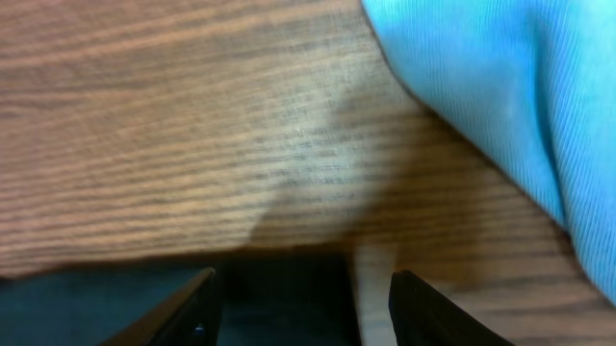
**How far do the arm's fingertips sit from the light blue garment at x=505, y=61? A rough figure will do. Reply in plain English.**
The light blue garment at x=505, y=61 is located 9 centimetres from the end effector's fingertips.

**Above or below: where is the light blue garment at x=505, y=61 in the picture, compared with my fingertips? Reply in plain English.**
In the picture, the light blue garment at x=505, y=61 is above the fingertips.

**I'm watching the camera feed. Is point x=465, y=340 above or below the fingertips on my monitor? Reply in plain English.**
Point x=465, y=340 appears below the fingertips in the picture.

